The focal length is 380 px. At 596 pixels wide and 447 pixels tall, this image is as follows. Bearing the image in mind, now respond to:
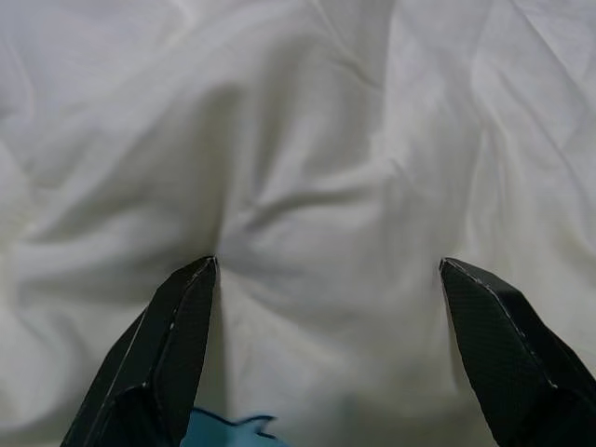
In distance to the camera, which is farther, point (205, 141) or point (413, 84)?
point (413, 84)

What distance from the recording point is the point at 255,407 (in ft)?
0.337

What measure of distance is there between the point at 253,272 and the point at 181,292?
0.082ft

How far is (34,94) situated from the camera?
98 millimetres

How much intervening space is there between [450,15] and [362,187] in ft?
0.346

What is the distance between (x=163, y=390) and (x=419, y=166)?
91mm

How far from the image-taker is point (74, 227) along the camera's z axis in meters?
0.092

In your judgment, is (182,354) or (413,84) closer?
(182,354)

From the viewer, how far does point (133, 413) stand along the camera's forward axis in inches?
2.62

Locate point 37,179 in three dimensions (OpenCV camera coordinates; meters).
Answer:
(-0.065, -0.010, 0.092)

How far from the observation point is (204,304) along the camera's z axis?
0.096m

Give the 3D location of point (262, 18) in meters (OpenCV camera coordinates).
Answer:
(-0.009, -0.052, 0.097)

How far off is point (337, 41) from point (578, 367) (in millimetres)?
98

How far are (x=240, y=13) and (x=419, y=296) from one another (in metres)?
0.093

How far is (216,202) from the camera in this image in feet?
0.323

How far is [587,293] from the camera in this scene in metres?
0.121

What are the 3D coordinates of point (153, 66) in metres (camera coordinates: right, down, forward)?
(-0.036, -0.038, 0.093)

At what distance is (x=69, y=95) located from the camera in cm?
9.5

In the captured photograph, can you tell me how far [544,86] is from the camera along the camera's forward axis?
0.157m

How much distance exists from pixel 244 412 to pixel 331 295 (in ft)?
0.132

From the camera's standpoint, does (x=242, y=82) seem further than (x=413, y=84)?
No
